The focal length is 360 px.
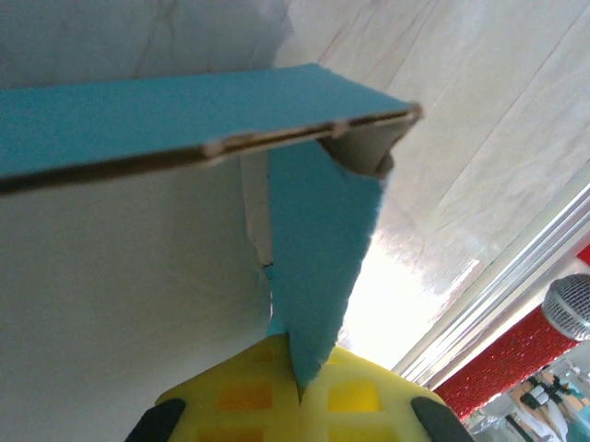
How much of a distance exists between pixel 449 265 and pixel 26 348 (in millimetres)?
153

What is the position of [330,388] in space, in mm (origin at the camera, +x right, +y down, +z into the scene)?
(8, 32, 70)

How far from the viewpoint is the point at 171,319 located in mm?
86

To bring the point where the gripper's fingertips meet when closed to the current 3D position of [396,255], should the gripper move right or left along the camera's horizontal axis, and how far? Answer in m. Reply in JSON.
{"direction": "right", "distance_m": 0.035}

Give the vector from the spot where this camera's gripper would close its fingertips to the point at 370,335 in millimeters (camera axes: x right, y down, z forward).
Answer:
(37, 19, 80)

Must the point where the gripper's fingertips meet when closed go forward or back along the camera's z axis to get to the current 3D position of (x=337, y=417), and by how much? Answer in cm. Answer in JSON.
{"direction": "back", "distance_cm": 3.4}

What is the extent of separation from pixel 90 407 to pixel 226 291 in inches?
1.92

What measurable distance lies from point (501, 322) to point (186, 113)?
13.62 inches

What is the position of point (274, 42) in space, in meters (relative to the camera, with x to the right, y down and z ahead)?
(-0.002, -0.026, 0.053)

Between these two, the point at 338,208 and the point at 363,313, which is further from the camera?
the point at 363,313

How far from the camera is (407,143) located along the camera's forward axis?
86 mm

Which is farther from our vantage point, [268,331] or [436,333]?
[436,333]

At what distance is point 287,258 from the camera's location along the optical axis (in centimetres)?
7.5

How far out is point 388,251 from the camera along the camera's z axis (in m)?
0.120

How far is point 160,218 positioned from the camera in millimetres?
64

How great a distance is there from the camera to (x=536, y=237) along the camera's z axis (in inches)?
7.83

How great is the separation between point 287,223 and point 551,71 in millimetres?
85

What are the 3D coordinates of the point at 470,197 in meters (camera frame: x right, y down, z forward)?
(0.062, -0.009, 0.124)

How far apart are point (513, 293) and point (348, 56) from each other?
0.272 metres

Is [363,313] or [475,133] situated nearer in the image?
[475,133]

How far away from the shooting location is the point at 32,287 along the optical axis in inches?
2.39

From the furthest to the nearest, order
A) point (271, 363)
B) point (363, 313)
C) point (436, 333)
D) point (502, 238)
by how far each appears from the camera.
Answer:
point (436, 333) > point (502, 238) > point (363, 313) > point (271, 363)

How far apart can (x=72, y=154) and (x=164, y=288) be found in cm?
4.6

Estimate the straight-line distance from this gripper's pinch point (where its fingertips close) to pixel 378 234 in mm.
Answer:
43

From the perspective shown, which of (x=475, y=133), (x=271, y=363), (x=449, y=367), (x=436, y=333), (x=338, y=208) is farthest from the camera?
(x=449, y=367)

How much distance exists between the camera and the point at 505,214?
0.503 ft

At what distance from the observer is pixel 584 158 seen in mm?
156
